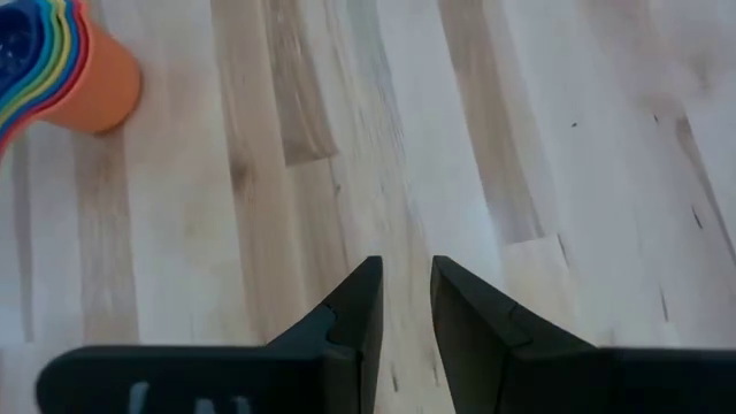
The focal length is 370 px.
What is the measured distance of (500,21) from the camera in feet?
0.851

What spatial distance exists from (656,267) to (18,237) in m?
0.462

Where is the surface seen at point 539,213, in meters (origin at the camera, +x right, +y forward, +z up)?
(0.105, 0.237, -0.001)

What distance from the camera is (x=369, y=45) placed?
0.273 meters

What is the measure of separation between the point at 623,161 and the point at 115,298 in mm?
367

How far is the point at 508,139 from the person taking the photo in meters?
0.247

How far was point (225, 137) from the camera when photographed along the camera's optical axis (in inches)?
11.10

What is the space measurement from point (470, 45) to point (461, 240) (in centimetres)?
13.7

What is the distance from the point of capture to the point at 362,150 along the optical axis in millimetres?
263

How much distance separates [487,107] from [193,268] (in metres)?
0.237

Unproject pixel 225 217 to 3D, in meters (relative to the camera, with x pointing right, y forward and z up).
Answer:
(-0.109, 0.273, -0.005)

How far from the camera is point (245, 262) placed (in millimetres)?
265

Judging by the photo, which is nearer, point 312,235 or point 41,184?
point 312,235

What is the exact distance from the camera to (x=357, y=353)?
6.4cm

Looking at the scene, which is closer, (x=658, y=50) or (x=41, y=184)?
(x=658, y=50)

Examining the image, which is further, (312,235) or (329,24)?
(329,24)

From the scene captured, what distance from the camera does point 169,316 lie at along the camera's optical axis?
269 mm
